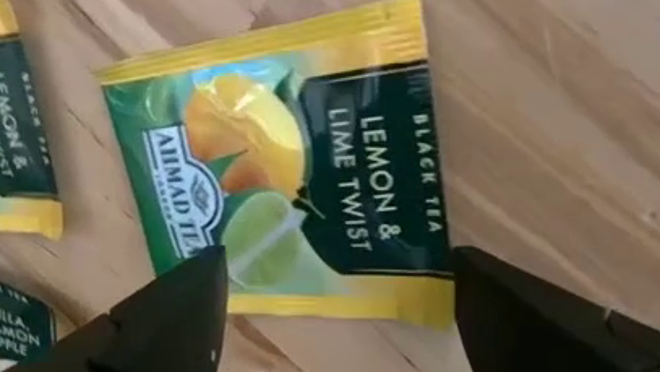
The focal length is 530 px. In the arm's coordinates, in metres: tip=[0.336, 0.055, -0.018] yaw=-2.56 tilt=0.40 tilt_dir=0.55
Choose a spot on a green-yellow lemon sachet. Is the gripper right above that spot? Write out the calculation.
Green-yellow lemon sachet: pixel (287, 158)
Spot straight below the gripper: (356, 260)
Offset right in the picture: about -0.015 m
Offset up in the picture: about 0.021 m
Picture right, in the arm's axes = (cos(yaw), sin(yaw)) = (cos(-2.56), sin(-2.56)) = (-0.836, -0.549)
Picture up, in the arm's axes = (-sin(yaw), cos(yaw)) = (0.549, -0.836)
Move = offset right * picture right + offset up * picture up = -0.015 * (-0.836, -0.549) + 0.021 * (0.549, -0.836) = (0.024, -0.009) m
New position = tip + move = (0.336, 0.055) + (0.024, -0.009) = (0.360, 0.046) m
Distance to move = sqrt(0.024^2 + (-0.009)^2) = 0.026 m
Lined up (within 0.02 m)? 0.026 >= 0.02, so no
